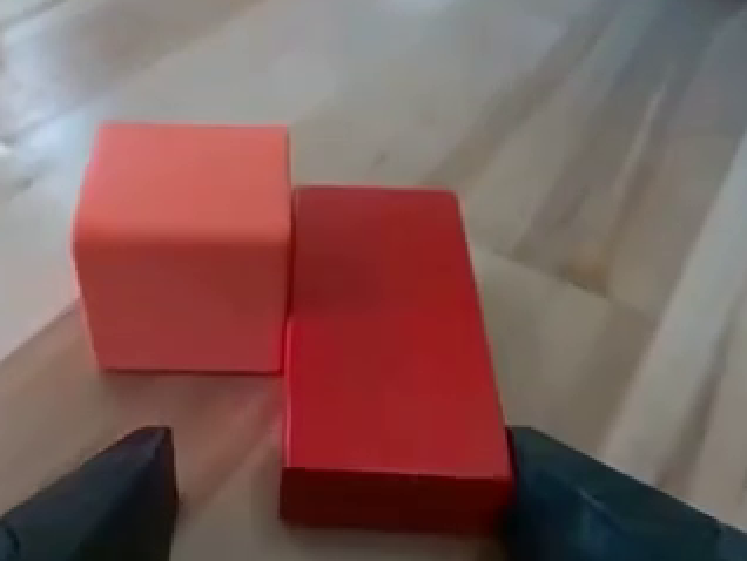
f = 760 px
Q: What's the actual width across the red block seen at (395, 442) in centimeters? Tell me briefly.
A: 2.8 centimetres wide.
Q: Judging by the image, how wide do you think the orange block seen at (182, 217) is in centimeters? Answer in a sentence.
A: I'd estimate 2.8 centimetres.
